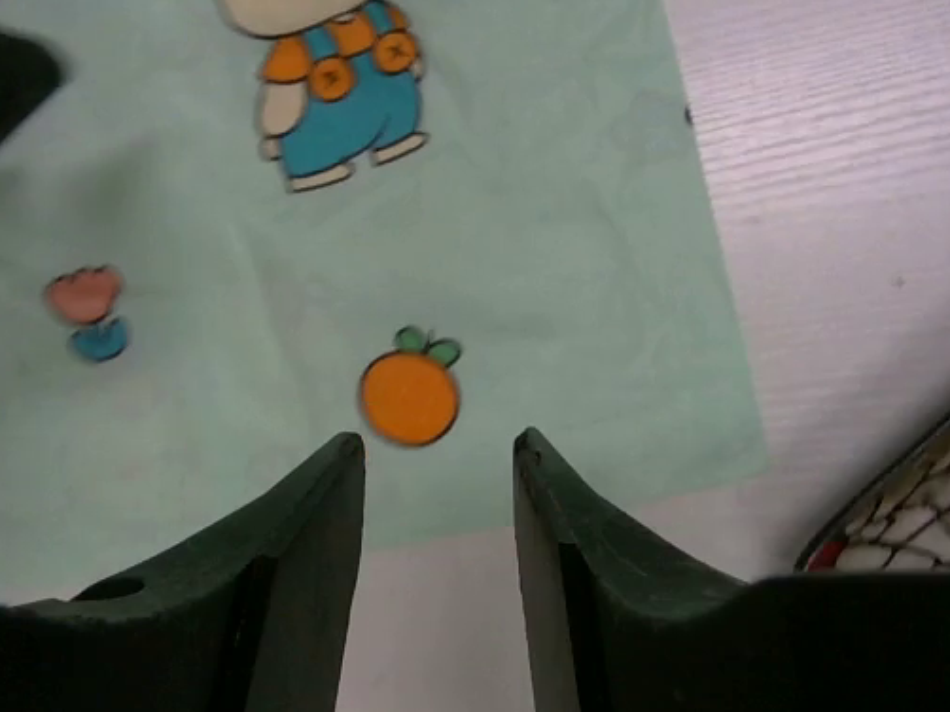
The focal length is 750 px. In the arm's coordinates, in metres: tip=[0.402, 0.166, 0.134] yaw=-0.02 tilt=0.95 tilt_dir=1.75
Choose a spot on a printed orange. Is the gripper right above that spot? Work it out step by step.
Printed orange: pixel (407, 394)
Spot straight below the gripper: (533, 421)
Gap right in the image ≈ -0.042 m
Gap up in the image ≈ 0.008 m
Image right, in the arm's axes = (cos(yaw), sin(yaw)) = (cos(-0.02), sin(-0.02)) = (1.000, -0.020)
Image up, in the arm's axes = (-sin(yaw), cos(yaw)) = (0.020, 1.000)
Move = gap right × image right + gap up × image up = -0.042 × (1.000, -0.020) + 0.008 × (0.020, 1.000) = (-0.042, 0.009) m
Target = tip + move = (0.402, 0.166) + (-0.042, 0.009) = (0.360, 0.175) m
Distance to move = √((-0.042)² + 0.009²) = 0.043 m
Lined up (within 0.02 m)? 0.043 ≥ 0.02, so no
